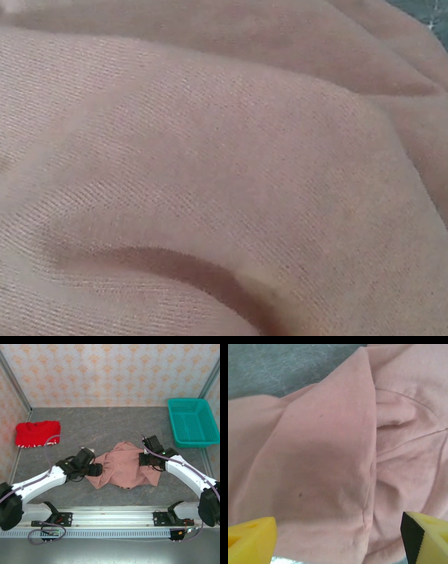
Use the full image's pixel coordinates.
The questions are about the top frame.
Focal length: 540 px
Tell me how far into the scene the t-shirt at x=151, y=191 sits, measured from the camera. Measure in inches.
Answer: Approximately 3.7 in.
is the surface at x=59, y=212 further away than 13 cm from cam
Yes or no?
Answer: No.
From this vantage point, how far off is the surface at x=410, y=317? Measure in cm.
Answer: It's about 11.0 cm away.
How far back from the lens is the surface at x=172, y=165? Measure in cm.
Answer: About 9.7 cm from the camera.
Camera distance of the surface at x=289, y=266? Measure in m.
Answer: 0.097 m.
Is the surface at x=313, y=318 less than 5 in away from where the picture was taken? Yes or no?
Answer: Yes.
